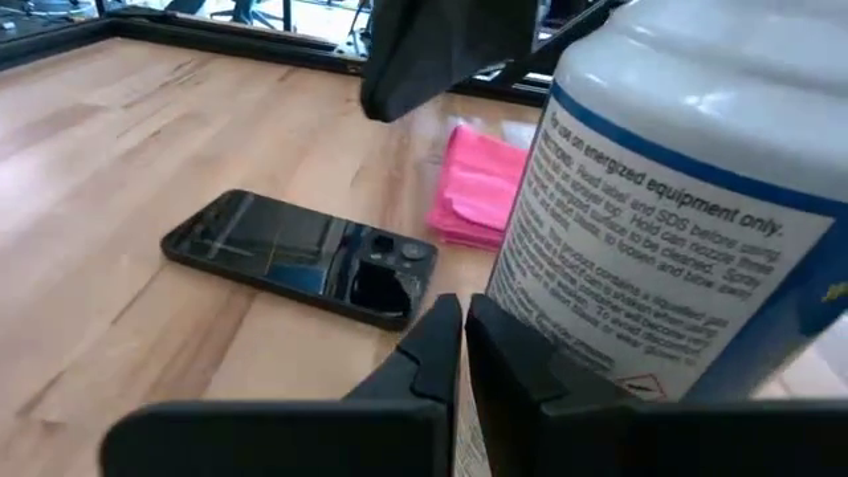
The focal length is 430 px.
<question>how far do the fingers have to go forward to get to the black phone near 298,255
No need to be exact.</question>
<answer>Roughly 14 centimeters ahead of the tips.</answer>
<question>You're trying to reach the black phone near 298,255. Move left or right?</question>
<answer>Should be left.</answer>
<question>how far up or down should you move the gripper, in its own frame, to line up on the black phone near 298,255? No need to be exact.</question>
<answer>It's 4 centimeters down in the gripper's frame.</answer>
